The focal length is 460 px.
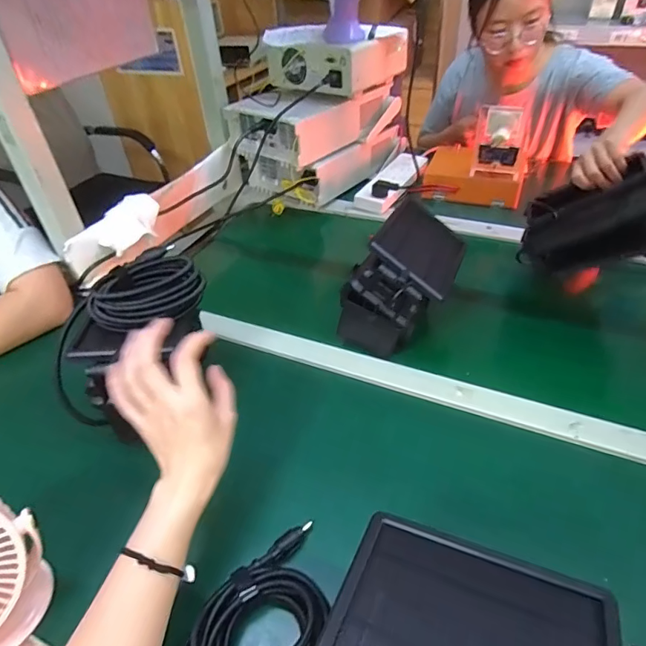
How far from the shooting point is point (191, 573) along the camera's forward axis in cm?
40.2

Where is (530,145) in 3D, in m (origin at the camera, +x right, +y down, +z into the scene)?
(0.515, -0.440, 1.138)

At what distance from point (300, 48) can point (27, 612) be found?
3.237 feet

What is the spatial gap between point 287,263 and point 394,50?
1.656 ft

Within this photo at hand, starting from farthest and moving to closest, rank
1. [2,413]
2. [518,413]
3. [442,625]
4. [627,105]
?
[627,105]
[2,413]
[518,413]
[442,625]

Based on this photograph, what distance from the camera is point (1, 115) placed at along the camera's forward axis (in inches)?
24.14

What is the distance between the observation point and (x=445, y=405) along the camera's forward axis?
564 millimetres

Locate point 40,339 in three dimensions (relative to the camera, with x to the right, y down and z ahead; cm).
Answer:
(-45.5, 2.7, 73.7)

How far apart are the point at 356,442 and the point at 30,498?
23.09 inches

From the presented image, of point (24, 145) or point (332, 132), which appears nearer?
point (24, 145)

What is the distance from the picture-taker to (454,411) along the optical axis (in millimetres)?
558

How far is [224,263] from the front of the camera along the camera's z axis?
1.11 metres

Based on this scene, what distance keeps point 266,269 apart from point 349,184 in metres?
0.28

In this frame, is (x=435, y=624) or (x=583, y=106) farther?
(x=583, y=106)

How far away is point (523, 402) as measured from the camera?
58.5 cm

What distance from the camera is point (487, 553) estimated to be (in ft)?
1.09

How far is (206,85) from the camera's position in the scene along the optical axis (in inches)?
36.43

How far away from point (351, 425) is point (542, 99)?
3.128ft

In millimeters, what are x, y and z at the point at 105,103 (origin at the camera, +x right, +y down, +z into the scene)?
(-962, -969, 2022)

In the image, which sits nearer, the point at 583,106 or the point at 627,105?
the point at 627,105

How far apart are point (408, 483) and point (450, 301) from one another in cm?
36.3

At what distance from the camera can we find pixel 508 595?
303 millimetres

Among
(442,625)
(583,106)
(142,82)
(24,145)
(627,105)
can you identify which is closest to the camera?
(442,625)
